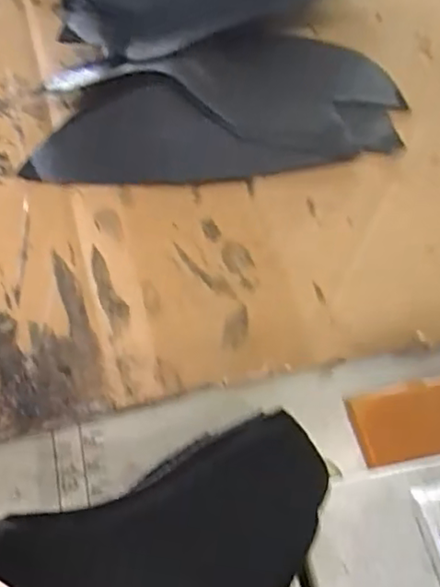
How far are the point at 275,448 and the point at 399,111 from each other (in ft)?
0.647

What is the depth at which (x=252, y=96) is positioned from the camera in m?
0.328

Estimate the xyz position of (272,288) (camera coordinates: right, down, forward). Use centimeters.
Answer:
(2.0, 0.0, 26.9)

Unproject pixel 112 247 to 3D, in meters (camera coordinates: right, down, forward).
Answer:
(-0.047, -0.019, 0.272)

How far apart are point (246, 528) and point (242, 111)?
7.94 inches

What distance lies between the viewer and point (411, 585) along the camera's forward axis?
0.202 meters

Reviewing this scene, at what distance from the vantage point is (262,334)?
25.4 cm

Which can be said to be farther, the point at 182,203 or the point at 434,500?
the point at 182,203

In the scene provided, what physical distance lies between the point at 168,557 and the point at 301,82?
0.245 metres

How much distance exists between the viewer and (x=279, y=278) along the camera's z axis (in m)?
0.271

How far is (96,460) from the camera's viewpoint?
0.219 m

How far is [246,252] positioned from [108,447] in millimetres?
105

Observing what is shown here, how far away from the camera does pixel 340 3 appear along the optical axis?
0.382m

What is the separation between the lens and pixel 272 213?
0.962 feet

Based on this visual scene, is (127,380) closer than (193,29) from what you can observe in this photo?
Yes

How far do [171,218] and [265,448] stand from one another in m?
0.121

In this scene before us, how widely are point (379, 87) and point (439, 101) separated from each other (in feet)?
0.096

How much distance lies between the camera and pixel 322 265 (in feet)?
0.918

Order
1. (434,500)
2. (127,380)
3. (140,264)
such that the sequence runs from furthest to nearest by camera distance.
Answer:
1. (140,264)
2. (127,380)
3. (434,500)

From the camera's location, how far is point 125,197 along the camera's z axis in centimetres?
29.1

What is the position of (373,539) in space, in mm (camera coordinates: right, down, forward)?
(53, 85, 211)

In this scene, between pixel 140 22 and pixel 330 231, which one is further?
pixel 140 22

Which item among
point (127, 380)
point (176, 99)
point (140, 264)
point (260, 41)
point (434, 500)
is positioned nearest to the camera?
point (434, 500)
